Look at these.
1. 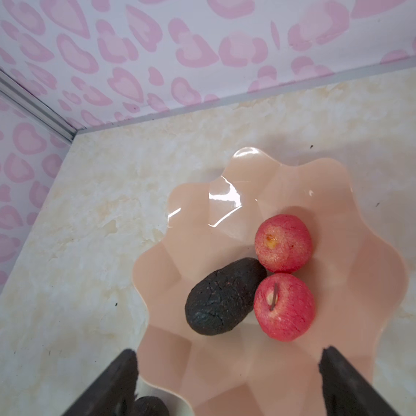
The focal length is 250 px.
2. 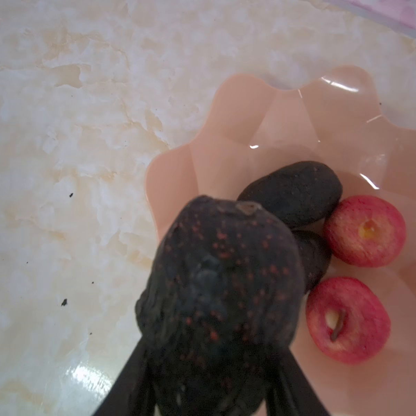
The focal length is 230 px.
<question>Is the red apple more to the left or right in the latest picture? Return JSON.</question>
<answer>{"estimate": "right"}</answer>
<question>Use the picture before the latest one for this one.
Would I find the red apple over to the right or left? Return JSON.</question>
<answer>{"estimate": "right"}</answer>
